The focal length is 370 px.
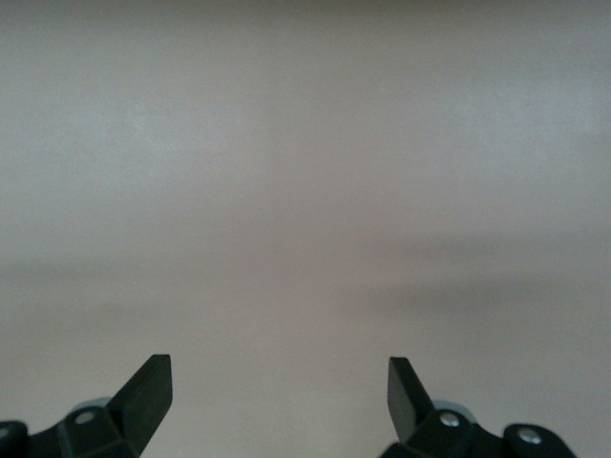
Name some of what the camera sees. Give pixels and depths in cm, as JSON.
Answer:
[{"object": "table", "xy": [279, 396], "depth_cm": 61.2}]

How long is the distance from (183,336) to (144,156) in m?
0.289

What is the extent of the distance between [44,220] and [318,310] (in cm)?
44.9

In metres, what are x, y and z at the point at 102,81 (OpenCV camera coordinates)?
(-0.300, -0.218, 0.534)

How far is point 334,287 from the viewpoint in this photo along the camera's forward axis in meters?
0.582

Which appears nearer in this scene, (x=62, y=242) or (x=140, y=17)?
(x=140, y=17)

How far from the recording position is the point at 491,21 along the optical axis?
520 millimetres

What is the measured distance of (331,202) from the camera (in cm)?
56.2

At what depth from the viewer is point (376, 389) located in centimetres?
60.9

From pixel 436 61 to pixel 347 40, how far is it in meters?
0.133

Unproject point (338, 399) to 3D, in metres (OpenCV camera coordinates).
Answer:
(0.051, 0.281, 0.612)

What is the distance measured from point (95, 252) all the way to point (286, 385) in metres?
0.372

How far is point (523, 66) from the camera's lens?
0.529 metres

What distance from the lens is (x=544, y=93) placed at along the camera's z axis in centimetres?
53.5

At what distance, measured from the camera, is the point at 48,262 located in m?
0.577

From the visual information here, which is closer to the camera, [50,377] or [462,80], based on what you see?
[462,80]

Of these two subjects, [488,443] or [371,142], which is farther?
[371,142]

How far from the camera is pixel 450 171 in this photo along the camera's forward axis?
553mm
